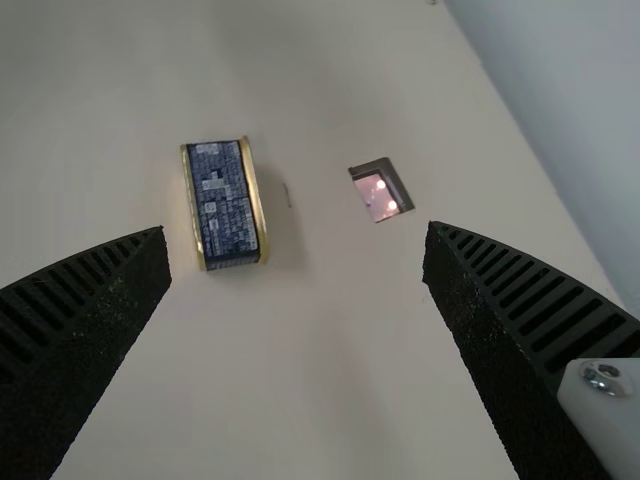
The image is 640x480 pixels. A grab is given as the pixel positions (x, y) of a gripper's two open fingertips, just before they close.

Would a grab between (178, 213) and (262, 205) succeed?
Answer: Yes

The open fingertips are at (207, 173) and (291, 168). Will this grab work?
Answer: No

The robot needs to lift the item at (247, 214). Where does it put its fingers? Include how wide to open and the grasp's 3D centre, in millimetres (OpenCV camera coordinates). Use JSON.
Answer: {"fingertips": [[174, 214], [266, 204]], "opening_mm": 72, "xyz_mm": [-78, -24, 312]}

